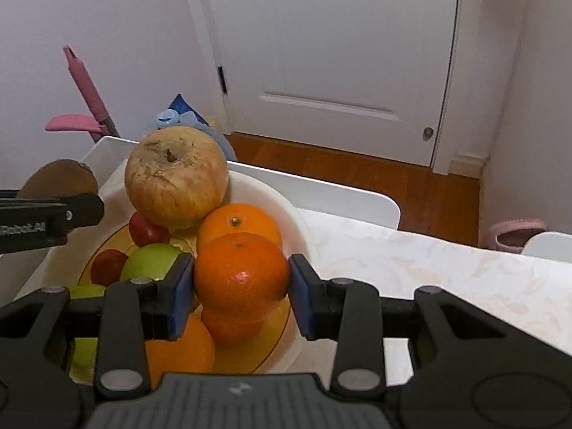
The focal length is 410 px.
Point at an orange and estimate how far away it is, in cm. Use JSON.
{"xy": [240, 273], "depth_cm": 12.2}
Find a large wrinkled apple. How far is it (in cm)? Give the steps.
Location: (177, 168)
Edge pixels: (136, 209), (216, 143)
Apparent size = sqrt((216 - 136)**2 + (209 - 143)**2) = 104 px
Real size ~ 7.0 cm
Depth = focal length * real size / apparent size = 410 * 7.0 / 104 = 27.6 cm
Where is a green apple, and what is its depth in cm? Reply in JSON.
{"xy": [150, 261], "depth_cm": 23.8}
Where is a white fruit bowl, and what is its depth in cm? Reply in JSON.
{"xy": [63, 268], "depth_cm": 28.1}
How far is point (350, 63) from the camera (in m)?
1.15
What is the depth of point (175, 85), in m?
1.28
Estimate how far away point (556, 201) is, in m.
0.53
